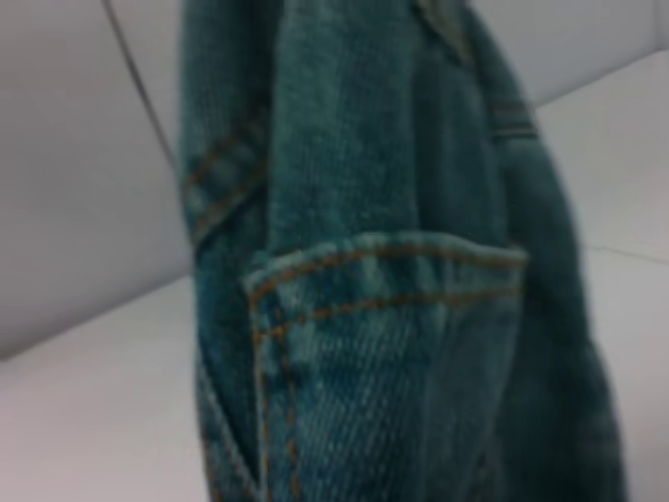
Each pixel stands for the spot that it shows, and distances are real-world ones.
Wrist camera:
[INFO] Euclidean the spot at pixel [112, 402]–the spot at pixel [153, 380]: 32 mm
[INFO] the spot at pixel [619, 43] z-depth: 873 mm
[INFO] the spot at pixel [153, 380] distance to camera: 481 mm
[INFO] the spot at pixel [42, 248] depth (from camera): 591 mm
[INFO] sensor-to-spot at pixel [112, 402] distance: 467 mm
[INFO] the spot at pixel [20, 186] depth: 566 mm
